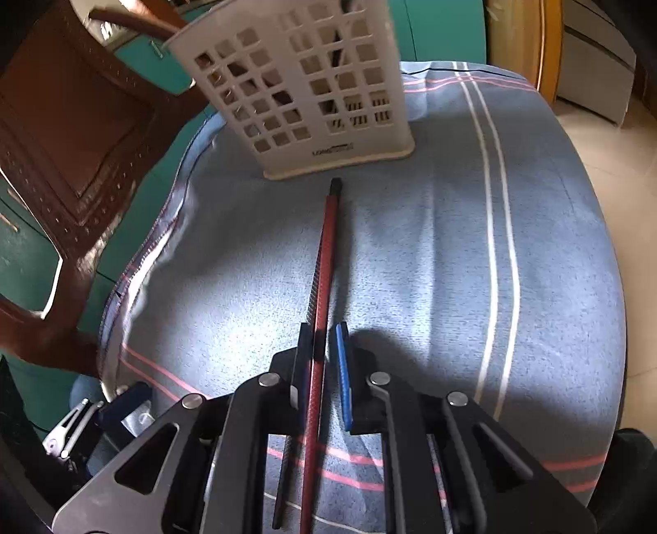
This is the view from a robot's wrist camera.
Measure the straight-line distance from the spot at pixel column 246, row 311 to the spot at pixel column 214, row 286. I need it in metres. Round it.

The distance is about 0.04 metres.

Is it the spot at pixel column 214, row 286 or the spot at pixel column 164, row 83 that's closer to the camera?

The closer one is the spot at pixel column 214, row 286.

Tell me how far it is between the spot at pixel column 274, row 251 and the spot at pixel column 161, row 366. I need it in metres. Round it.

Just about 0.13 metres.

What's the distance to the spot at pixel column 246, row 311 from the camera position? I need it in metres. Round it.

The spot at pixel column 246, row 311 sits about 0.16 metres away.

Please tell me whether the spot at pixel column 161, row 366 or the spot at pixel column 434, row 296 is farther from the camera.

The spot at pixel column 161, row 366 is the farther one.

